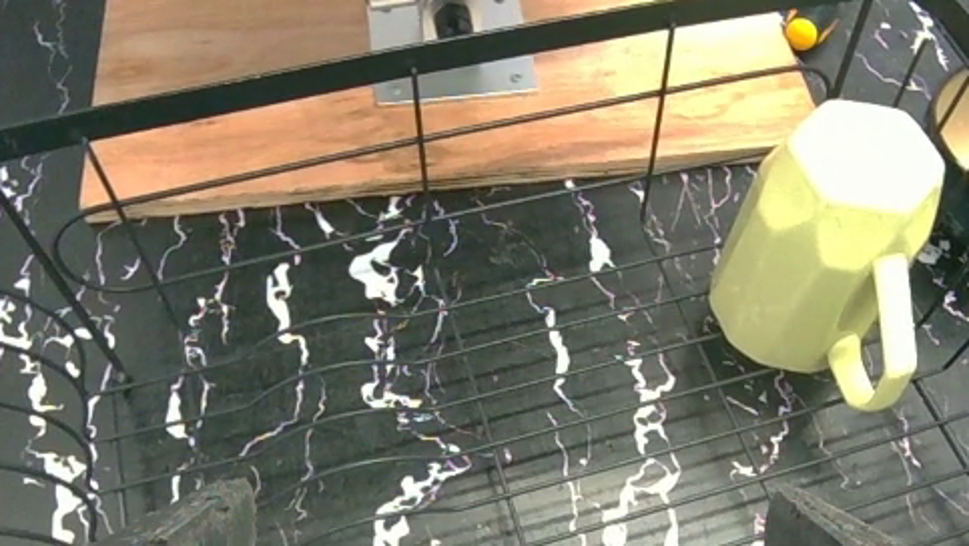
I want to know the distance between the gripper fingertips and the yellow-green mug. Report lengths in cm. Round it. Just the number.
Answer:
25
